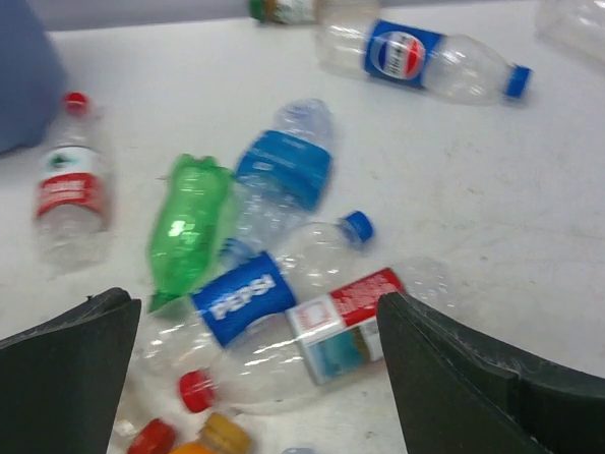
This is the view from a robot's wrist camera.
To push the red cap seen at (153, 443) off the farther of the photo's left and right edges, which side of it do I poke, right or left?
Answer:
Left
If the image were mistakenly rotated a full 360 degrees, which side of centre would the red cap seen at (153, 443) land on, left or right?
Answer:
Left
